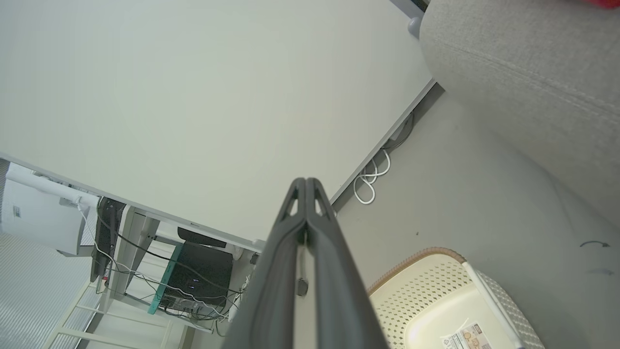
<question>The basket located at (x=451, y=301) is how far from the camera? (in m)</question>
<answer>approximately 0.464 meters</answer>
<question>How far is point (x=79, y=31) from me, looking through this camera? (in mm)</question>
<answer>approximately 543 millimeters</answer>
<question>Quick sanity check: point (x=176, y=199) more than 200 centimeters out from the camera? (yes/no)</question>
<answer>no</answer>
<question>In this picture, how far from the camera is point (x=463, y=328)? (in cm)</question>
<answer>approximately 42.8 centimeters</answer>
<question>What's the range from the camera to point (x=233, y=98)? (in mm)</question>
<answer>approximately 677 millimeters</answer>
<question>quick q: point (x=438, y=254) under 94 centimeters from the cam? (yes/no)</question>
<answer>yes</answer>
